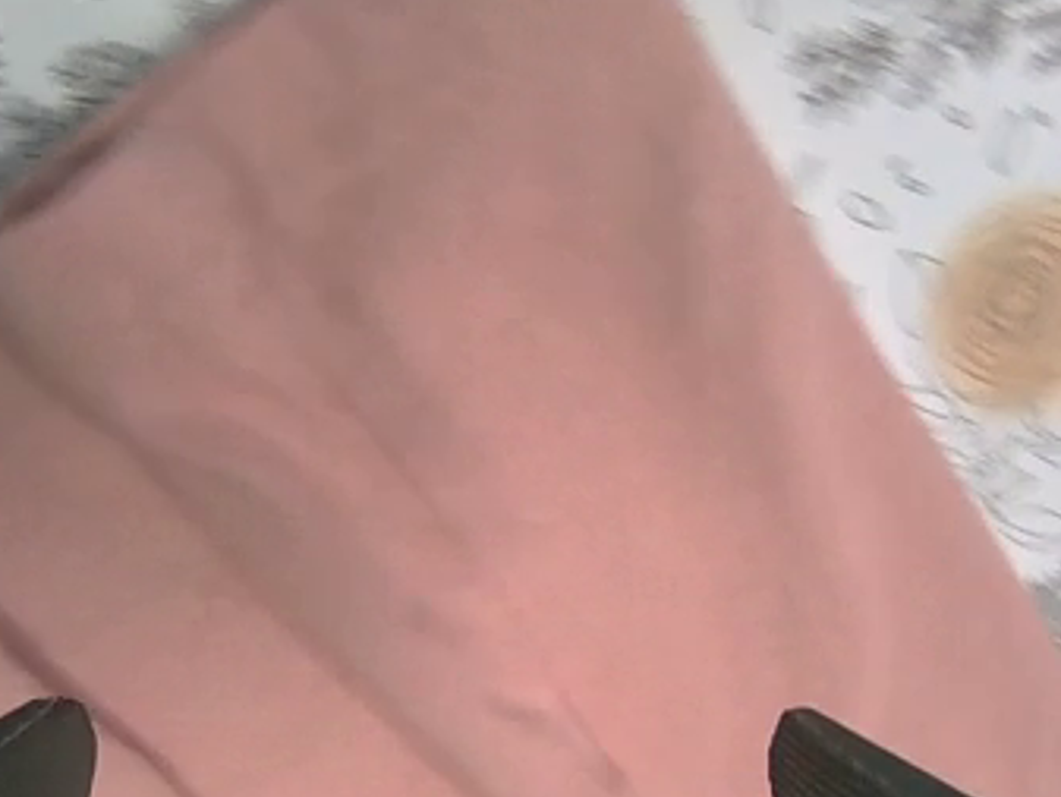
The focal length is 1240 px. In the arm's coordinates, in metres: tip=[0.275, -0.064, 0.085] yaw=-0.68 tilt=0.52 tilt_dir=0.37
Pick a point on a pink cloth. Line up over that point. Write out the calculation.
Pink cloth: pixel (410, 426)
Going straight down, the gripper lands at: (311, 517)
Error right in the image ≈ 0.017 m
Error up in the image ≈ 0.015 m
Image right, in the arm's axes = (cos(yaw), sin(yaw)) = (cos(-0.68), sin(-0.68)) = (0.778, -0.629)
Image up, in the arm's axes = (-sin(yaw), cos(yaw)) = (0.629, 0.778)
Move = error right × image right + error up × image up = 0.017 × (0.778, -0.629) + 0.015 × (0.629, 0.778) = (0.023, 0.001) m
Goal = tip + move = (0.275, -0.064) + (0.023, 0.001) = (0.298, -0.063) m
Length of the move = √(0.023² + 0.001²) = 0.023 m
Lined up already (within 0.02 m)? 0.023 ≥ 0.02, so no
